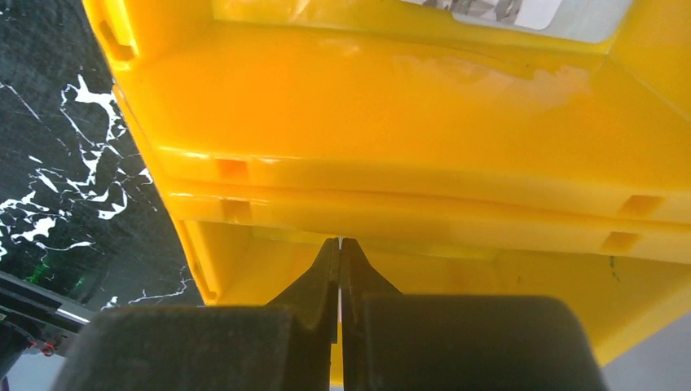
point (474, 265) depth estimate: 199 mm
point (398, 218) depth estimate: 81 mm
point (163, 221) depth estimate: 213 mm
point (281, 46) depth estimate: 113 mm
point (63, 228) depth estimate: 226 mm
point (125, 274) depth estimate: 257 mm
